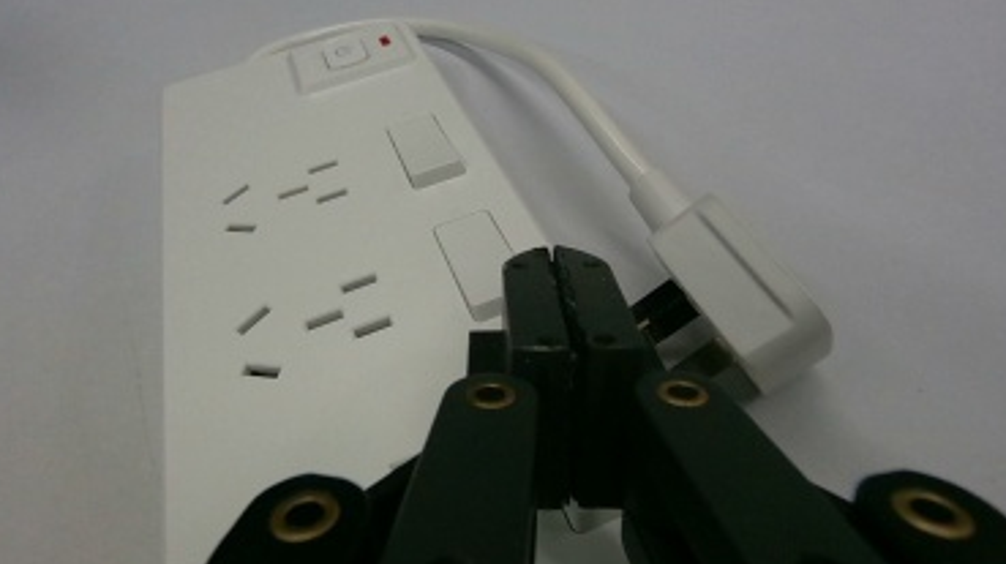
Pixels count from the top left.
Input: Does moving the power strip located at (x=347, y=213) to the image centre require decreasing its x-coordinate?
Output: No
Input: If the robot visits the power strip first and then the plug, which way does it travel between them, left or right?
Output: Right
